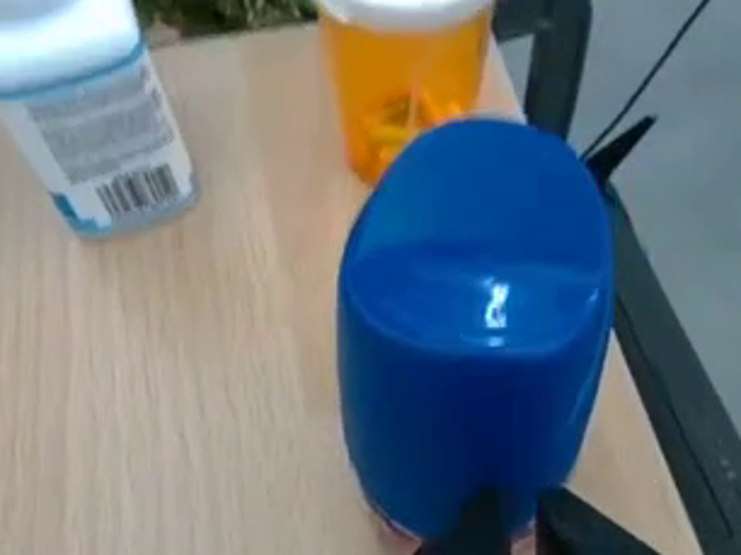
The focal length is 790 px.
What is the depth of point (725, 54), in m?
1.61
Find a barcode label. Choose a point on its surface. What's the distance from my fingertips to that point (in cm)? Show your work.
Where the fingertips would meet: at (532, 516), depth ~ 10.9 cm
Barcode label: at (139, 190), depth ~ 20.5 cm
Ahead = object depth - fingertip depth = 20.5 - 10.9 = 9.6 cm
Right of the fingertips ~ -9.3 cm
Down from the fingertips ~ -6.9 cm
Distance = sqrt(ahead**2 + right**2 + down**2) = sqrt(9.6**2 + (-9.3)**2 + (-6.9)**2) = 15.0 cm
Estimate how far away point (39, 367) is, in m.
0.20
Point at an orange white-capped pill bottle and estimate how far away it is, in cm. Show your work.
Position in the image: (403, 37)
Edges: (328, 61), (483, 61)
Span in the image = 483 - 328 = 155 px
Physical span ~ 3.8 cm
Distance from the camera = focal length * physical span / span in the image = 790 * 3.8 / 155 = 19.4 cm
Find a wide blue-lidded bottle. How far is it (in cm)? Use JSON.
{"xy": [475, 304], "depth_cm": 10.3}
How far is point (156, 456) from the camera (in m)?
0.19
